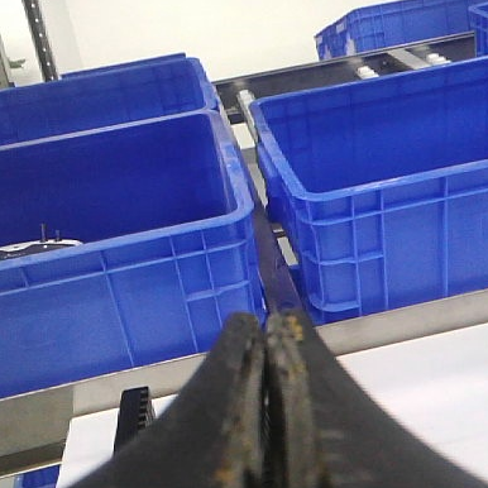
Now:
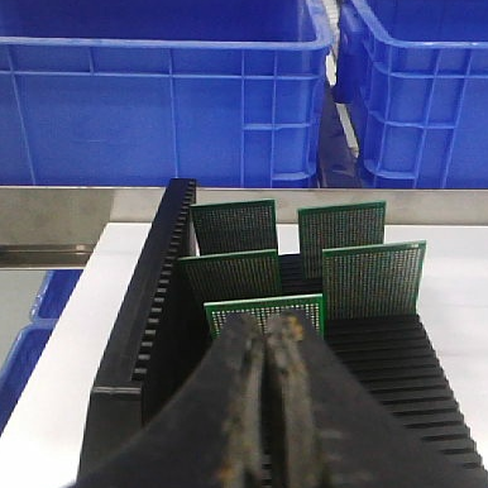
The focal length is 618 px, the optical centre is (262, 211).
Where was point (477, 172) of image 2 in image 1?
[415, 287]
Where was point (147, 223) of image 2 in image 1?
[111, 409]
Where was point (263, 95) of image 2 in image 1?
[198, 268]
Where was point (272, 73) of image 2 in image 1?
[202, 248]
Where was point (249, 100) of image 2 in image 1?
[186, 275]
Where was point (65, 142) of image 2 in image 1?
[14, 352]
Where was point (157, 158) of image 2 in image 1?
[108, 345]
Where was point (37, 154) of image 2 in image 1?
out of view
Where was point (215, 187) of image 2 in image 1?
[171, 359]
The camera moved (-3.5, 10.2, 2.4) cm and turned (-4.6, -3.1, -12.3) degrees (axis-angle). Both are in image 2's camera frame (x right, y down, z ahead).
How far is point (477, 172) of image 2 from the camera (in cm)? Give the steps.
Match in image 1: (415, 287)
Lens distortion: small
Corrected for the turn = (415, 287) rotated by (4.6, 3.1, 12.3) degrees = (435, 273)
Disparity in y = 273 − 172 = 101 px
Pixels from centre = 273 − 211 = 62 px
Depth = (focal length × move down − pixels from centre × move ahead) / disparity = (618 × 10.2 − 62 × 2.4) / 101 = (6303.6 − 148.8) / 101 = 6154.8 / 101 = 60.9 cm
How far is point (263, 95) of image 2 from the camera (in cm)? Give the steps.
Match in image 1: (198, 268)
Lens distortion: small
Corrected for the turn = (198, 268) rotated by (4.6, 3.1, 12.3) degrees = (226, 207)
Disparity in y = 207 − 95 = 112 px
Pixels from centre = 207 − 211 = -4 px
Depth = (focal length × move down − pixels from centre × move ahead) / disparity = (618 × 10.2 − (-4) × 2.4) / 112 = (6303.6 − (-9.6)) / 112 = 6313.2 / 112 = 56.4 cm
